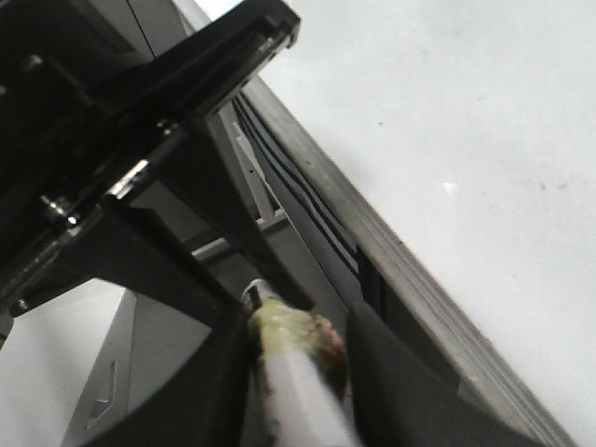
The estimated depth of pixel (412, 190) from the camera is 23.7 centimetres.
Pixel (211, 73) lies at a distance from pixel (173, 61) of about 1.3 centimetres.
The straight-line distance between pixel (186, 53) and pixel (412, 190) is 13.7 centimetres.
Measured from the camera, the farther of pixel (226, 193) and pixel (459, 162) is pixel (459, 162).
The depth of pixel (211, 73) is 15.1 centimetres.
